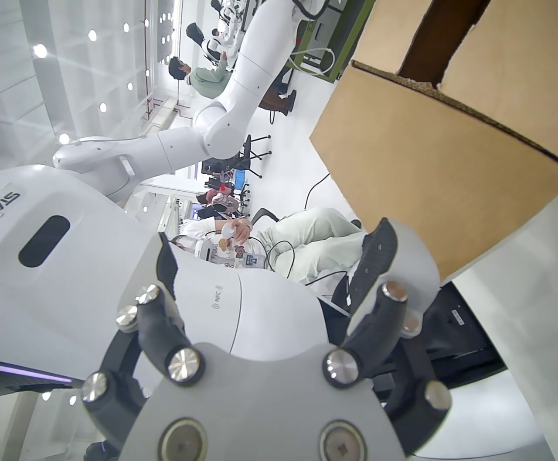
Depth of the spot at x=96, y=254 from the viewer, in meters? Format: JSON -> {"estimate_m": 0.25}
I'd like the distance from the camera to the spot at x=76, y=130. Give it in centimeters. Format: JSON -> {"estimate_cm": 412}
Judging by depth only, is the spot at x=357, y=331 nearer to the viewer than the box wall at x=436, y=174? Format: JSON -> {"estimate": true}
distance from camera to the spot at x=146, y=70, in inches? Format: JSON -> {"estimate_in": 213}
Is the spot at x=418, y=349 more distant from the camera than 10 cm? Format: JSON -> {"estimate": false}
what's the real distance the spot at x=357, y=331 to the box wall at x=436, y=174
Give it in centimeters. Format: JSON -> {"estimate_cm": 16}
